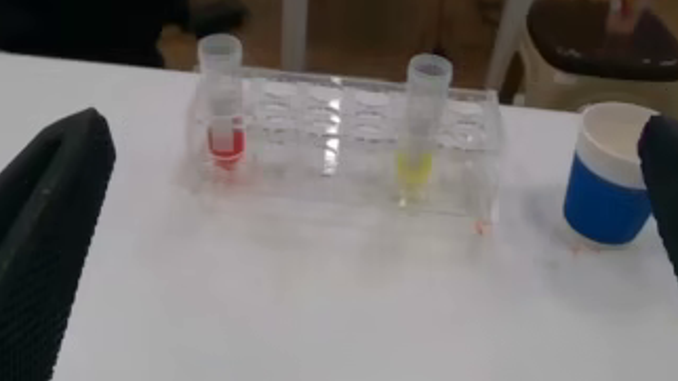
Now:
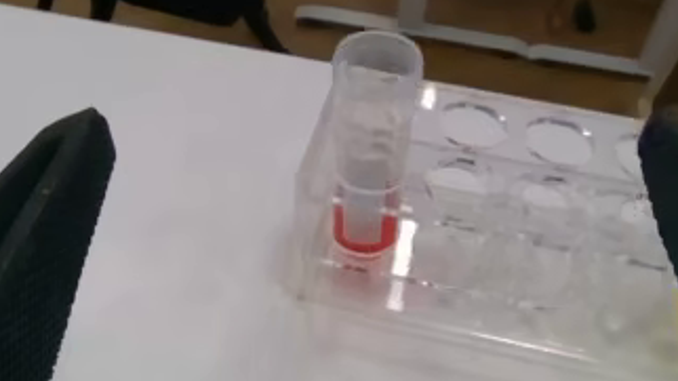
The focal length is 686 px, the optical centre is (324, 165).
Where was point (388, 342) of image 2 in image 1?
[244, 206]
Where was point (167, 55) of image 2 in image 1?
[101, 75]
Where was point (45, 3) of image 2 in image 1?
out of view
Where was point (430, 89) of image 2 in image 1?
[259, 71]
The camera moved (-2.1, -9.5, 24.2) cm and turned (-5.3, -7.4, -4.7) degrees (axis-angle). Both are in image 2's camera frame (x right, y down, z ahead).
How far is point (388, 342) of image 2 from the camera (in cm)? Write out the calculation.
Match in image 1: (244, 206)
Lens distortion: small
With the camera's turn undone = (244, 206) rotated by (5.3, 7.4, 4.7) degrees = (332, 139)
Shift in y = 139 - 342 = -203 px
Pixels from centre = 139 - 165 = -26 px
Depth = (focal length * move down - pixels from centre * move ahead) / shift = (686 * (-9.5) - (-26) * 24.2) / (-203) = (-6517 - (-629.2)) / (-203) = -5887.8 / (-203) = 29.0 cm
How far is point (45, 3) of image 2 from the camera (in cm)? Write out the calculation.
Match in image 1: out of view, so can't triangulate
Depth ≈ 156.8 cm
